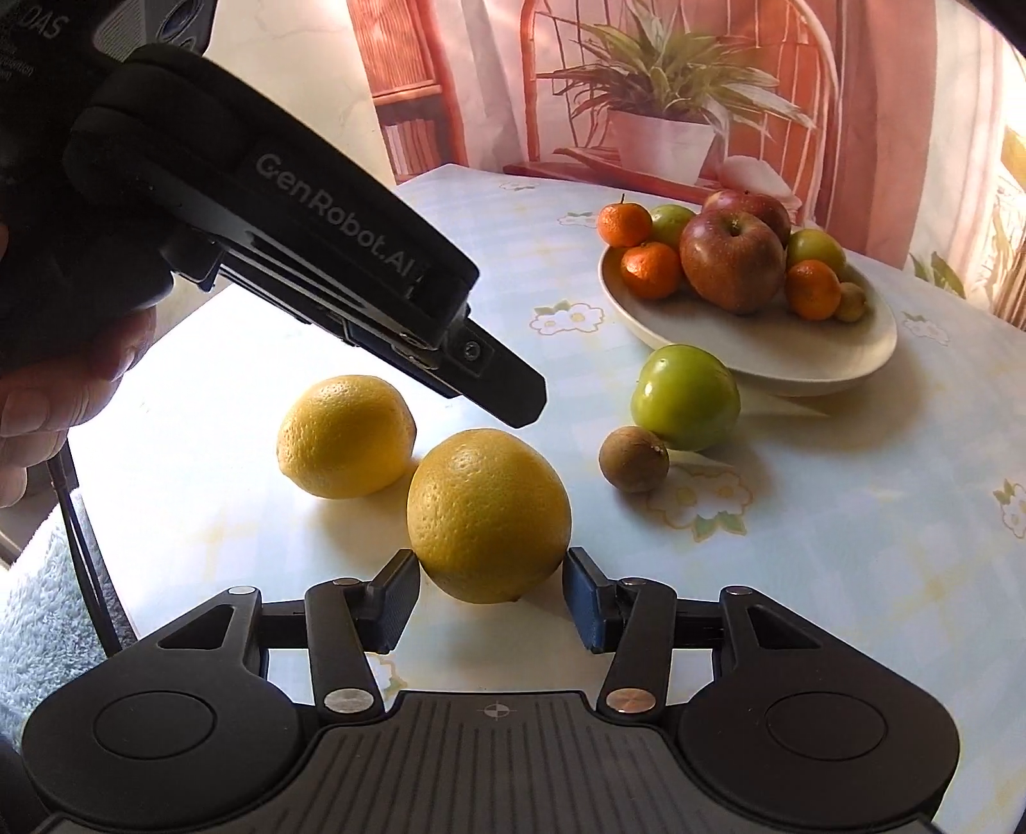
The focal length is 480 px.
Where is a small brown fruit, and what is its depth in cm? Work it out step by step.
Pixel: (634, 460)
Opposite edges: (619, 491), (648, 432)
Size in the image = √((648 - 619)² + (491 - 432)²) = 66 px
Actual size ≈ 2.7 cm
Depth = focal length × actual size / size in the image = 480 × 2.7 / 66 = 19.6 cm
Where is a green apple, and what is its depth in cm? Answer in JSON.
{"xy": [685, 398], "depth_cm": 18.1}
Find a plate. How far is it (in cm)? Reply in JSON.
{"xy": [802, 360], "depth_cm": 22.8}
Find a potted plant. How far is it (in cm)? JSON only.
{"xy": [661, 129], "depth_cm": 46.2}
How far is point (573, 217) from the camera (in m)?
0.400
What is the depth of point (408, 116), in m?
0.661
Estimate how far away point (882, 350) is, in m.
0.204
